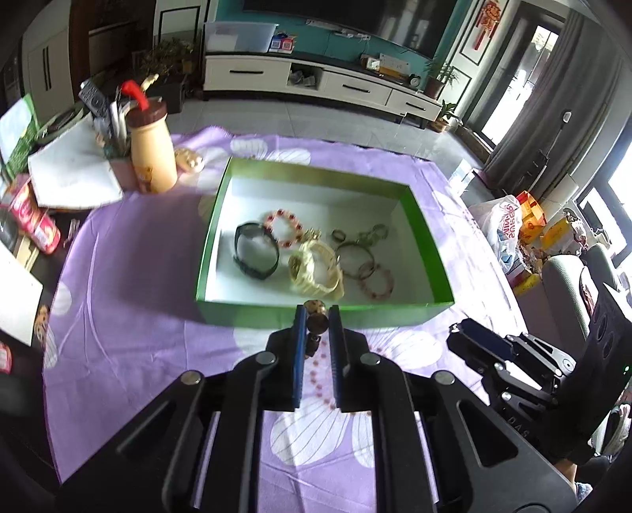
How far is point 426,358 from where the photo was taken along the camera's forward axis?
0.914ft

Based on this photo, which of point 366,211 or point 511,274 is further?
point 511,274

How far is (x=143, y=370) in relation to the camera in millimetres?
188

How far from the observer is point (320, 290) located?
274mm

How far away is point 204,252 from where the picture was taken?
216mm

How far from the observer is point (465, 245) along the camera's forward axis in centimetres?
43.5

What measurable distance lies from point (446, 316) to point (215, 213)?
13.74 inches

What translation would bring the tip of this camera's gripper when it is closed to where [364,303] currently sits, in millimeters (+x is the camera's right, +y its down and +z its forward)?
(62, 33, 172)

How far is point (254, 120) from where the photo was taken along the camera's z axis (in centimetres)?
136.6

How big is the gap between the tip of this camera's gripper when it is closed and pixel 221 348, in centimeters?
15.8

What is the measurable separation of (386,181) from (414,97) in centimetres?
196.5

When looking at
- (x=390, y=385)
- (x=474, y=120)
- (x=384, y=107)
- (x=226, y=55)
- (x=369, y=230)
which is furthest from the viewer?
(x=474, y=120)

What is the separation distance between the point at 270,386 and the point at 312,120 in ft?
5.696

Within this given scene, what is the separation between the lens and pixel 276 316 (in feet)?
0.720

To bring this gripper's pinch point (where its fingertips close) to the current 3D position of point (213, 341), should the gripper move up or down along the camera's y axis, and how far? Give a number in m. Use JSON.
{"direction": "down", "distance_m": 0.063}

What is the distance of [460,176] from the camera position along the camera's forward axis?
5.594 feet

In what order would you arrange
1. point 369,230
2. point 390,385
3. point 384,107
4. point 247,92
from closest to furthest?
point 390,385
point 369,230
point 247,92
point 384,107

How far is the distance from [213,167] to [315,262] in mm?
251

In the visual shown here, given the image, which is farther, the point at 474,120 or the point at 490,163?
the point at 474,120

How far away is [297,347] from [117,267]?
296 mm

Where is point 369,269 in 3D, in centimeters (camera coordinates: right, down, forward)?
(7.5, 2.7, 33.3)

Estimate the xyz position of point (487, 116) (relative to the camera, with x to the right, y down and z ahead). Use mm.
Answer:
(2085, -1627, 2062)

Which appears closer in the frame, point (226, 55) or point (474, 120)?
point (226, 55)

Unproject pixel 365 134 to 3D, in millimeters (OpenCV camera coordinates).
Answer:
(357, -843, 1599)

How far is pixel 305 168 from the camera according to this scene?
0.324 m

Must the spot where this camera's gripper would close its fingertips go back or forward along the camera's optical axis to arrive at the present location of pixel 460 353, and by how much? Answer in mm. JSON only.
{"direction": "forward", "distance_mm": 21}

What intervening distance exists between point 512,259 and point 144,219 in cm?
133.4
